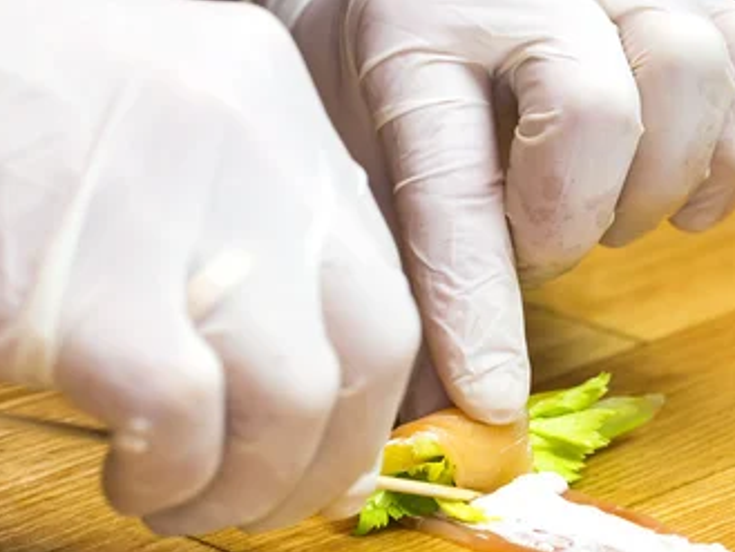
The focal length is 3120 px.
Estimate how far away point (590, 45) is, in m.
0.86
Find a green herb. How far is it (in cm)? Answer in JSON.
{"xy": [548, 443], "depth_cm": 88.3}
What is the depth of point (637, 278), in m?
1.02
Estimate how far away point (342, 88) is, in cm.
92.4
